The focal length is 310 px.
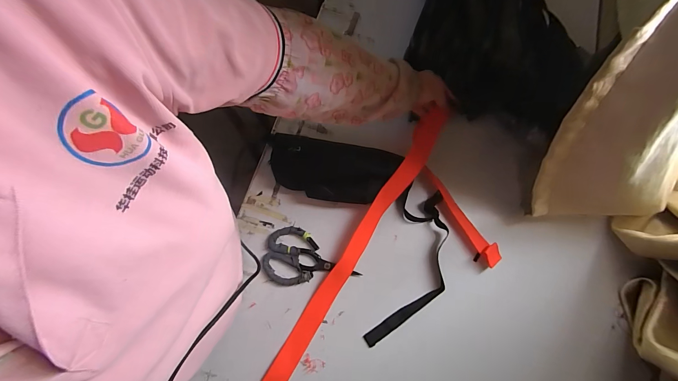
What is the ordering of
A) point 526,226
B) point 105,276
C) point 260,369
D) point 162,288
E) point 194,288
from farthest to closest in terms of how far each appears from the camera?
1. point 526,226
2. point 260,369
3. point 194,288
4. point 162,288
5. point 105,276

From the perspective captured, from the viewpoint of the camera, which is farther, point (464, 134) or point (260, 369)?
point (464, 134)

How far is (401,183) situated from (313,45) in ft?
1.111

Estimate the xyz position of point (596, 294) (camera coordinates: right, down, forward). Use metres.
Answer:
(0.492, 0.198, 0.590)

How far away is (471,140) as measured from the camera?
65.1 centimetres

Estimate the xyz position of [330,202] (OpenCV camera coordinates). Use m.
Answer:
(-0.018, 0.024, 0.617)

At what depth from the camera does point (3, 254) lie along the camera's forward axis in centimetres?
12.9

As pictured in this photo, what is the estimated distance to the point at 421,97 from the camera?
51.8 centimetres

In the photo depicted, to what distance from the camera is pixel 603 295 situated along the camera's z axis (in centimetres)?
58.8

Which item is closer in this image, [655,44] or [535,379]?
[655,44]

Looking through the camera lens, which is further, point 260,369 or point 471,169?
point 471,169

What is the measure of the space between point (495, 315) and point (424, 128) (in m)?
0.395

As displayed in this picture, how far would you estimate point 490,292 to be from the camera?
0.622 m

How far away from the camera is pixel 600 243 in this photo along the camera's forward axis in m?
0.608

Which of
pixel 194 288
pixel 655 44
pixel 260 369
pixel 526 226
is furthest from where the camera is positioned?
pixel 526 226

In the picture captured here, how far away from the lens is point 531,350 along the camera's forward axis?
58.1 centimetres

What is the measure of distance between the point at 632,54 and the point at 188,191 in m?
0.445

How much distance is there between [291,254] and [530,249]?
0.475 meters

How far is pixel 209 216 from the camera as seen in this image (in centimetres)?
25.3

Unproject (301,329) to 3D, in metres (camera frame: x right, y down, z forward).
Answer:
(-0.069, 0.255, 0.567)

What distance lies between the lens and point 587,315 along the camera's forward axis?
1.912 ft

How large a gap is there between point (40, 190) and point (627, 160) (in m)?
0.628

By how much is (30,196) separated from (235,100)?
16.3 centimetres
